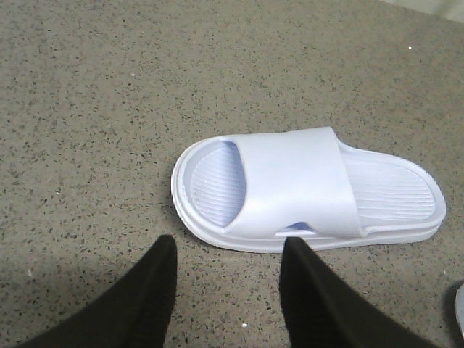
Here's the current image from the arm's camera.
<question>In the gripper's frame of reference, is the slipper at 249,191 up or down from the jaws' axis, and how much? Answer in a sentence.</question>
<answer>For the arm to point straight at the slipper at 249,191, its up/down shift in the tool frame is 3.4 cm down.</answer>
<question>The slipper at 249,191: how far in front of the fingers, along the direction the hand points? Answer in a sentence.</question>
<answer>The fingertips would draw even with the slipper at 249,191 after a forward move of 12.2 cm.</answer>
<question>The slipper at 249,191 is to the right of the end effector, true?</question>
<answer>yes</answer>
